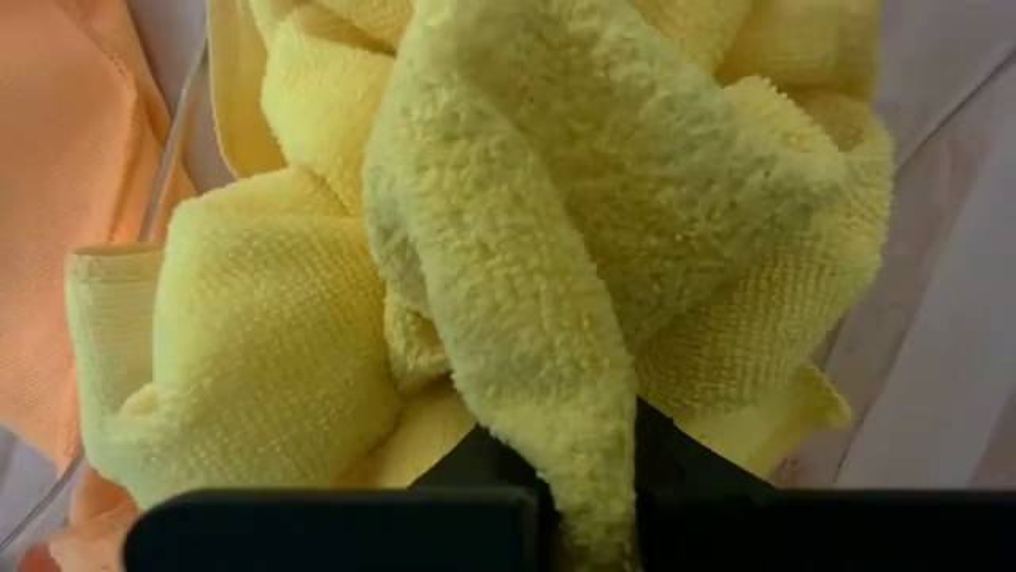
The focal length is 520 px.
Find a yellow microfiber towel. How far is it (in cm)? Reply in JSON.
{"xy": [588, 239], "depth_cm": 8.2}
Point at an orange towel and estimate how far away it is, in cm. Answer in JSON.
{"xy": [83, 110], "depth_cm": 18.3}
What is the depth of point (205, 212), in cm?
9.2
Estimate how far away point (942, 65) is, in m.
0.189
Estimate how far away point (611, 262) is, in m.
0.083
